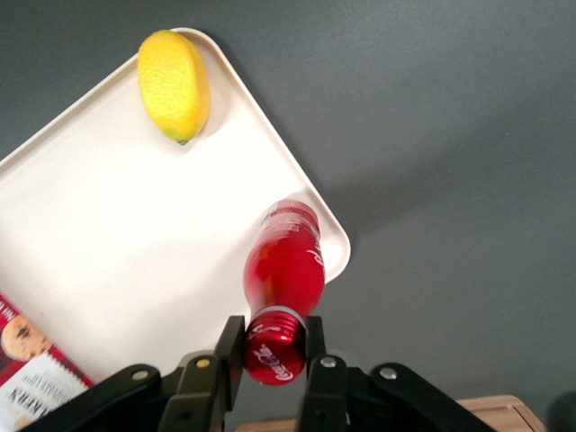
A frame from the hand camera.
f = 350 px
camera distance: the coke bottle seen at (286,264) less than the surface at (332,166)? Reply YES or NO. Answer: YES
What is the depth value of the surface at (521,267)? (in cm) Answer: 33.8 cm, roughly.
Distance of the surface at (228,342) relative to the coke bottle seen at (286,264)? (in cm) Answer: Best guess: 6.5 cm.
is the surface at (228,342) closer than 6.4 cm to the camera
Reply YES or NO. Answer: NO
